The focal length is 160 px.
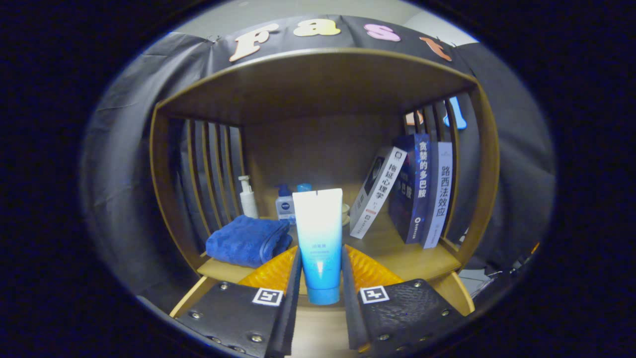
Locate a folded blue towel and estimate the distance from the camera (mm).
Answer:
[248,239], 282 mm

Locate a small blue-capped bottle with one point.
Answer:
[284,203]

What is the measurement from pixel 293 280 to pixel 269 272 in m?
0.02

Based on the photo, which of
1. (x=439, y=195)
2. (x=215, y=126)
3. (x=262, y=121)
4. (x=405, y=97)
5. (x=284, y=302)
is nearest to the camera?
(x=284, y=302)

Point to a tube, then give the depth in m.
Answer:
(318, 238), 0.117 m

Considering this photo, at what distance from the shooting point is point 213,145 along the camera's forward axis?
339 mm

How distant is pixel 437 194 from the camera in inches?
9.54

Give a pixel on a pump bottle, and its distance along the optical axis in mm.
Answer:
(247,197), 430 mm

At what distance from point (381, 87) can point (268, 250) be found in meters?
0.40

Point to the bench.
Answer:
(397, 253)

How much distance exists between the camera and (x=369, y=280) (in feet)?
0.26

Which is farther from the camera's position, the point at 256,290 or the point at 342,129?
the point at 342,129

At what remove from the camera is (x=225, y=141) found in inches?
15.24

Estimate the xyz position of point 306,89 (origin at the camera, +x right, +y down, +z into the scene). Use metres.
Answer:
(-0.027, -0.200, 0.247)

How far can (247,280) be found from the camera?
3.04 inches

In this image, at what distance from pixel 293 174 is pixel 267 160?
0.10 m

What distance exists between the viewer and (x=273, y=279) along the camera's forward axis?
8.3 cm

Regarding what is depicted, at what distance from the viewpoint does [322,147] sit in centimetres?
49.0

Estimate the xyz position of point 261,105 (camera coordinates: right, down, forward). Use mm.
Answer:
(-132, -203, 300)

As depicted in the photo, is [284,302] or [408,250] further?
[408,250]

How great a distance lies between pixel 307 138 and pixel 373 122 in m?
0.22

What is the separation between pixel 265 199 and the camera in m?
0.54
